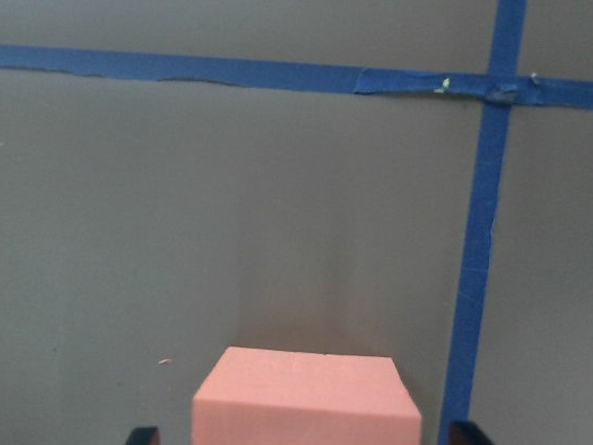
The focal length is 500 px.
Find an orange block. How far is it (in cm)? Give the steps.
Location: (300, 433)
Opposite edges: (193, 431), (419, 431)
Span in the image = 419 - 193 = 226 px
True span ≈ 5.8 cm
Depth = focal length × true span / span in the image = 500 × 5.8 / 226 = 12.8 cm
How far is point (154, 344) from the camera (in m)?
0.194
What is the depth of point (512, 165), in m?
0.178
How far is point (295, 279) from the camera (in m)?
0.188
